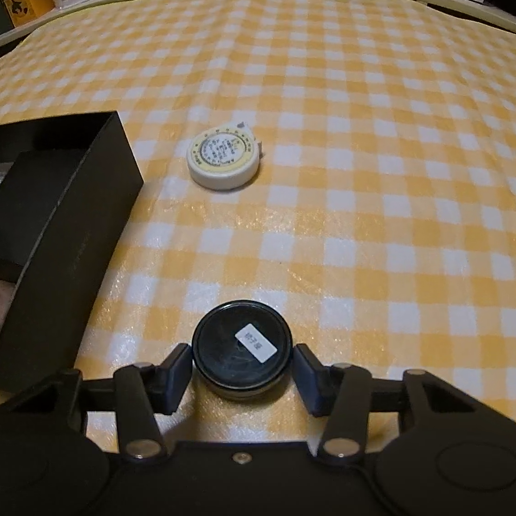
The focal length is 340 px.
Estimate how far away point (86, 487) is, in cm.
4.2
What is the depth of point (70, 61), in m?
0.346
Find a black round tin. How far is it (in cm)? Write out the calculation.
Location: (231, 367)
Endpoints: (197, 370), (287, 325)
Span in the image = √((287 - 197)² + (370 - 325)²) = 101 px
True span ≈ 4.2 cm
Distance from the camera = focal length × true span / span in the image = 340 × 4.2 / 101 = 14.1 cm
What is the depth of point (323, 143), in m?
0.241
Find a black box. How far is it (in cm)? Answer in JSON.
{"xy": [79, 221], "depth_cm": 17.0}
